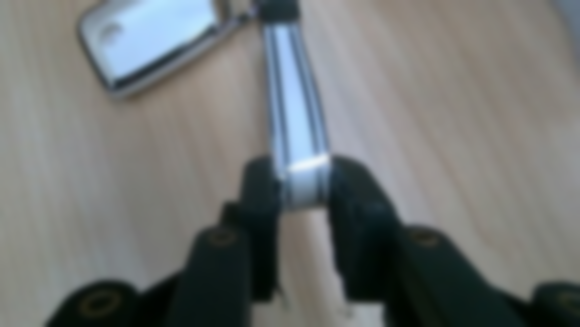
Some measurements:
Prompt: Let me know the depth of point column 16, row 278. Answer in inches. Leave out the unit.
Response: 5.4

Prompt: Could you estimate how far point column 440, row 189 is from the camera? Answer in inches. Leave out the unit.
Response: 5.8

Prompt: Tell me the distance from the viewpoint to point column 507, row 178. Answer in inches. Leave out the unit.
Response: 5.9

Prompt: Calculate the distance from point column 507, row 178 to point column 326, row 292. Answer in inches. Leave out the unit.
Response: 3.6

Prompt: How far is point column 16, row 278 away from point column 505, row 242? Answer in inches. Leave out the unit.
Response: 8.1

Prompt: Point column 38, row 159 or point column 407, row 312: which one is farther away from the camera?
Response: point column 38, row 159

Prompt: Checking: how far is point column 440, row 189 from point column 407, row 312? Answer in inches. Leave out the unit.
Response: 3.6

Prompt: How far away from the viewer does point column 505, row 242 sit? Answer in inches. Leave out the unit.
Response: 5.7

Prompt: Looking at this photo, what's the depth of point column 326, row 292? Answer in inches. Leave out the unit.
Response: 5.5

